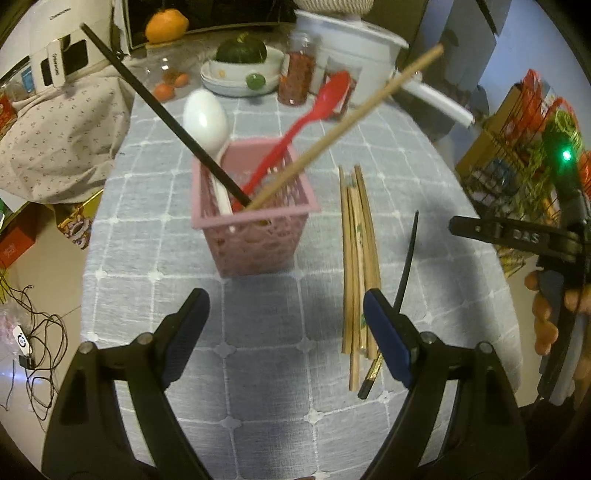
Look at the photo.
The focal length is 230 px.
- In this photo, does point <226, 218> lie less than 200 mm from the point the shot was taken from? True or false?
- True.
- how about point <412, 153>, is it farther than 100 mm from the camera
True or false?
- True.
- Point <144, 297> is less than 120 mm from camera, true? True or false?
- False.
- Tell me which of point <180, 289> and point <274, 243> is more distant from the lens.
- Point <180, 289>.
